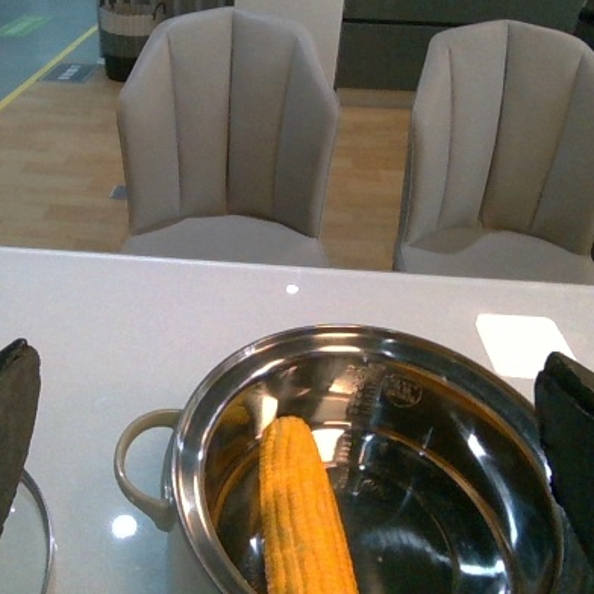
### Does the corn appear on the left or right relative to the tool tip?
right

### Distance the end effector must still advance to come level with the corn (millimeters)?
around 115 millimetres

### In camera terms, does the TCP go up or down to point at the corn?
down

